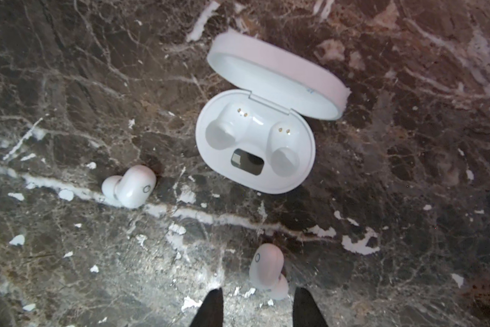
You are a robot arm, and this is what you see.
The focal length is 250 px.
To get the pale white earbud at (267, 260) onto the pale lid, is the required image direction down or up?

up

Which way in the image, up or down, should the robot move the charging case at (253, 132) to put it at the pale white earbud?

down

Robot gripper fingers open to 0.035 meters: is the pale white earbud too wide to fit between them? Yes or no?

no

